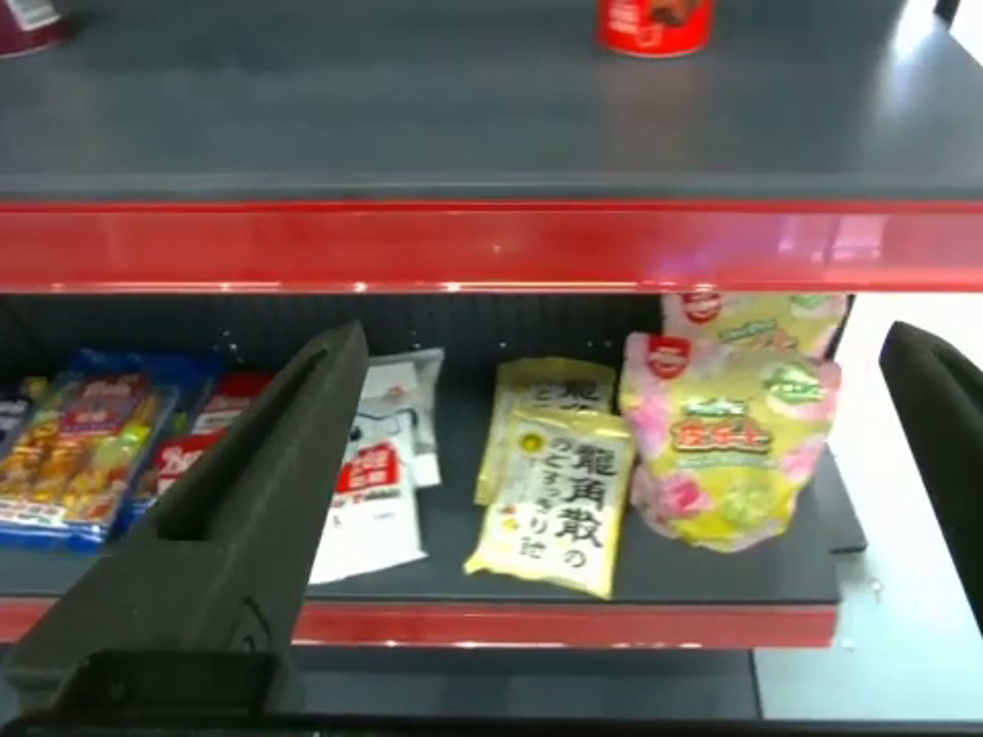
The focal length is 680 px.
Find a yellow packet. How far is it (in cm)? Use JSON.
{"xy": [551, 531], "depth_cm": 62.3}
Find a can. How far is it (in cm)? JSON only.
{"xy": [674, 31], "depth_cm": 38.4}
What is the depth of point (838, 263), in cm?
29.3
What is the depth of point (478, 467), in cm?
69.3
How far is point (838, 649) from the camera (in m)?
1.085
